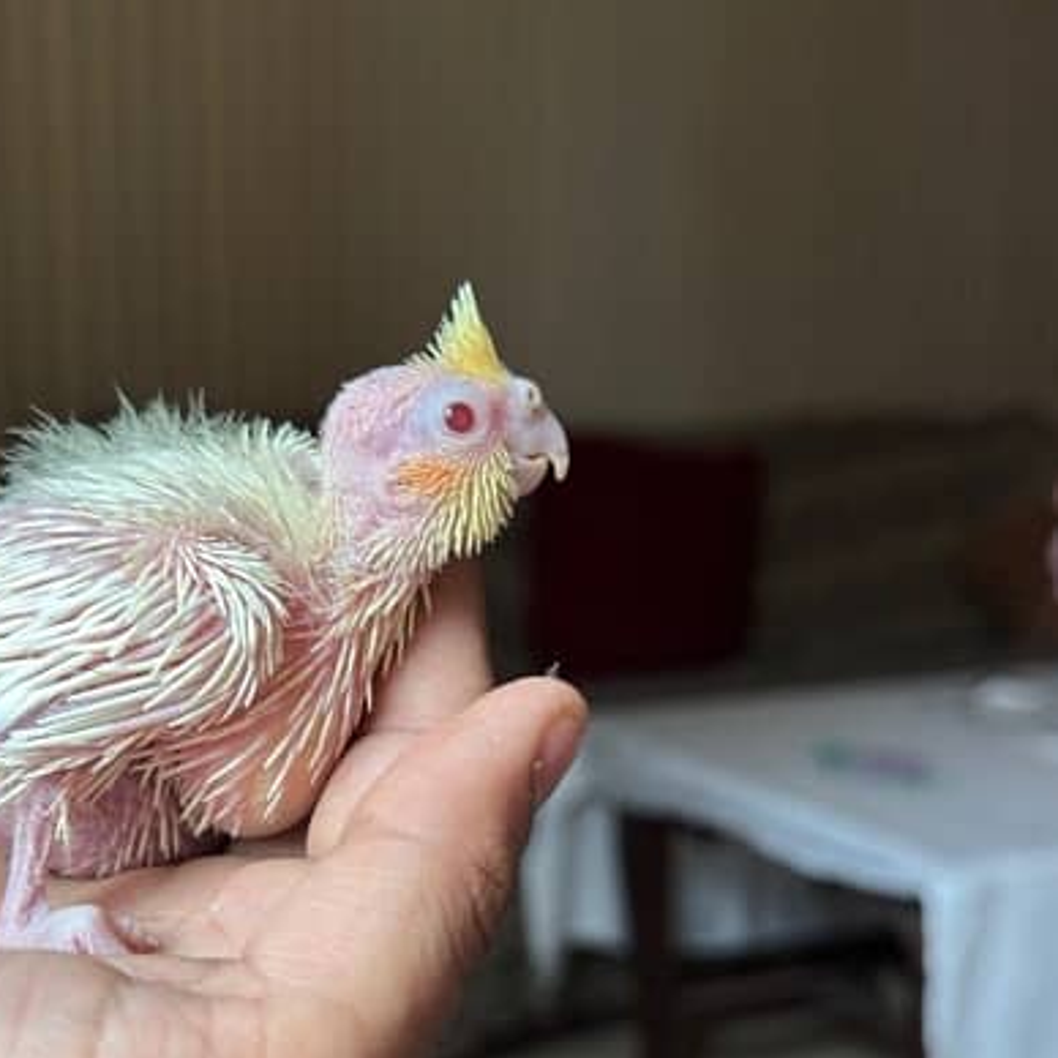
Find the depth of the red cushion at (644,557). (in meters)
Approximately 4.47 m

how far away is the spot at (391,903) from the red cushion at (644,557)
(in meters)
Approximately 2.36 m

please estimate depth for the spot at (36,669)
(in meters)
Approximately 2.14 m

